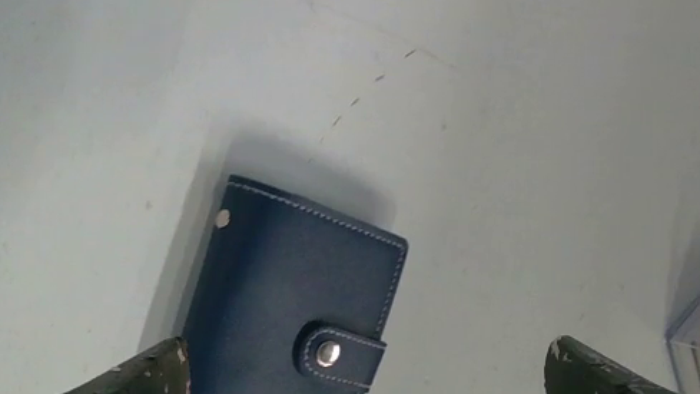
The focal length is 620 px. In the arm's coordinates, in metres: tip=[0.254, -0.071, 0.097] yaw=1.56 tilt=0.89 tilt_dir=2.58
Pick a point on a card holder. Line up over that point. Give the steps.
Card holder: pixel (301, 264)
Going straight down, the gripper lands at: (245, 300)
Gap right in the picture ≈ 0.022 m
Gap up in the picture ≈ 0.010 m
Picture right, in the arm's axes = (cos(yaw), sin(yaw)) = (cos(1.56), sin(1.56)) = (0.011, 1.000)
Picture up, in the arm's axes = (-sin(yaw), cos(yaw)) = (-1.000, 0.011)
Move = gap right × picture right + gap up × picture up = 0.022 × (0.011, 1.000) + 0.010 × (-1.000, 0.011) = (-0.010, 0.022) m
Target = tip + move = (0.254, -0.071) + (-0.010, 0.022) = (0.244, -0.049) m
Length of the move = √((-0.010)² + 0.022²) = 0.024 m
Lined up already (within 0.02 m)? 0.024 ≥ 0.02, so no
